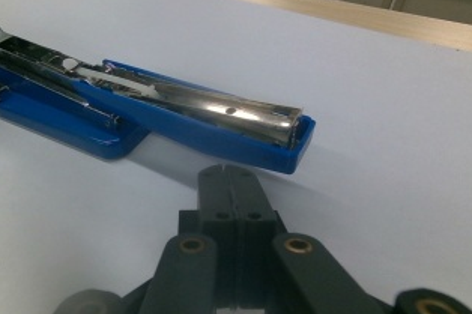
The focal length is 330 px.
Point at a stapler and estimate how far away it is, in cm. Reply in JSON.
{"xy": [95, 105], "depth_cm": 16.5}
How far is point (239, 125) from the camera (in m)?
0.127
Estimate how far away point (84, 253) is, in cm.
13.4
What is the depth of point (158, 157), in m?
0.169
